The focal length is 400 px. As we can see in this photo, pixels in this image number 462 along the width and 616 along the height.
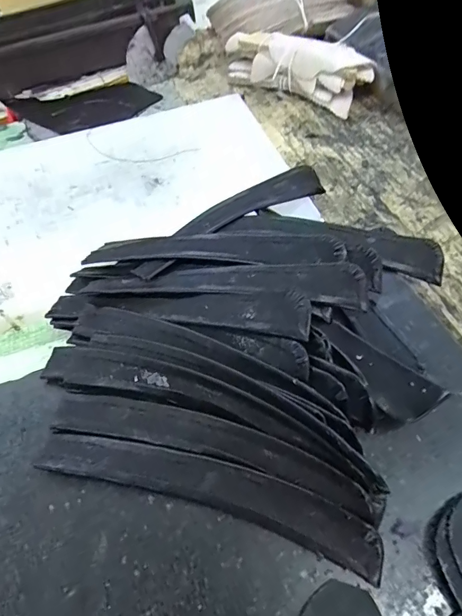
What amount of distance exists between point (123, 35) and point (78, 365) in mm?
449

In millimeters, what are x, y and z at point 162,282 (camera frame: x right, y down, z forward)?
(-41, -15, 240)

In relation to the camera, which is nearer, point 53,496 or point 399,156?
point 53,496

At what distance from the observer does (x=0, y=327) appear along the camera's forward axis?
28.2 centimetres

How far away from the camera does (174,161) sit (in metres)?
0.341

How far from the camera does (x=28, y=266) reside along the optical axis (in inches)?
11.36

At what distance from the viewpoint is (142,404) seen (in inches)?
8.28

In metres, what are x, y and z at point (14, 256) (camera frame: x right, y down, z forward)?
(-0.158, -0.038, 0.293)

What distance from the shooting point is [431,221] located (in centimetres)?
31.9

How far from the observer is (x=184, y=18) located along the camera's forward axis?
481 mm

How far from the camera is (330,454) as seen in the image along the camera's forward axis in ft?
0.553

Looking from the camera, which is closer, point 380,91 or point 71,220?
point 71,220

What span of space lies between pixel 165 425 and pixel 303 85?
376mm

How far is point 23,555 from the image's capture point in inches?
7.09

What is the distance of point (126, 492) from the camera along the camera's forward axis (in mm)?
192

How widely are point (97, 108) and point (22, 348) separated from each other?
1.005 ft

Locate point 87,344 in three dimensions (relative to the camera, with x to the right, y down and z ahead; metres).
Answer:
(-0.081, 0.021, 0.228)

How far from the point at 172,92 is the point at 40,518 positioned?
17.32 inches

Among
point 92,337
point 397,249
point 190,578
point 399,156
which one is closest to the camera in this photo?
point 190,578

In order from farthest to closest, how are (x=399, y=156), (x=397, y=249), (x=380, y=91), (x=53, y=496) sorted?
(x=380, y=91)
(x=399, y=156)
(x=397, y=249)
(x=53, y=496)

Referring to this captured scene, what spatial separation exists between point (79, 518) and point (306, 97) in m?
0.422

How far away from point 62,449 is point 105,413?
0.026 meters

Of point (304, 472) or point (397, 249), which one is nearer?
point (304, 472)
